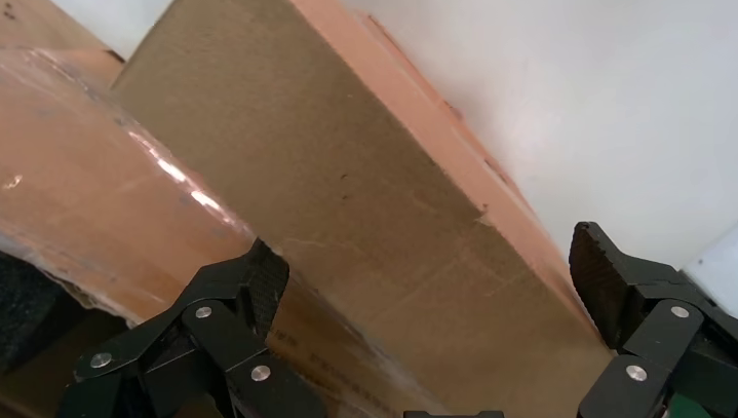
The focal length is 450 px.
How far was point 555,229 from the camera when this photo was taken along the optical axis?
1.152 ft

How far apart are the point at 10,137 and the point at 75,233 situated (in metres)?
0.057

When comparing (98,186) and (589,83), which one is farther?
(589,83)

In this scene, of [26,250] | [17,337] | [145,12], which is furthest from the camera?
[17,337]

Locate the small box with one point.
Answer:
(369, 187)

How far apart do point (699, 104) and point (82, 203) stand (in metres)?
0.389

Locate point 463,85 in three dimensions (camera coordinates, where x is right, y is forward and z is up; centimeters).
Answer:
(6.6, 30.8, 8.6)

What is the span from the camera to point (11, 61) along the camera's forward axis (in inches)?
9.29

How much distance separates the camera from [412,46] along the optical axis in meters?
0.299

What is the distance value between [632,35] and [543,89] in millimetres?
68

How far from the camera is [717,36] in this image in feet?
0.961

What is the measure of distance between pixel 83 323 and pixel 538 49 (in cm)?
45.9

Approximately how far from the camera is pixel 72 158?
213mm

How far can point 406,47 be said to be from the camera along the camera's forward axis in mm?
299

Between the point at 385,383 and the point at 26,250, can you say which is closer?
the point at 26,250

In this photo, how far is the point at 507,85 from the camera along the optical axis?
1.011 ft

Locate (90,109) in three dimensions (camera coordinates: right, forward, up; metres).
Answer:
(-0.147, 0.244, 0.053)

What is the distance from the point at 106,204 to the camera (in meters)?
0.205
